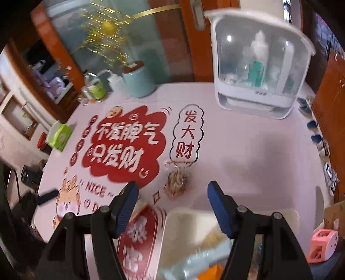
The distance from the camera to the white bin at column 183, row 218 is ten inches.
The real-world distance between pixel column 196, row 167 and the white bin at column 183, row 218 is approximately five inches.
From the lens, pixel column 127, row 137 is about sixteen inches away.
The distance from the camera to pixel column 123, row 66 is nineteen inches.
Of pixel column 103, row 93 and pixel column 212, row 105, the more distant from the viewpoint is pixel column 103, row 93.
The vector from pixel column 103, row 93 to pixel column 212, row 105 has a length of twenty-one inches.
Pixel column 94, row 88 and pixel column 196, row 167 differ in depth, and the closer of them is pixel column 196, row 167.
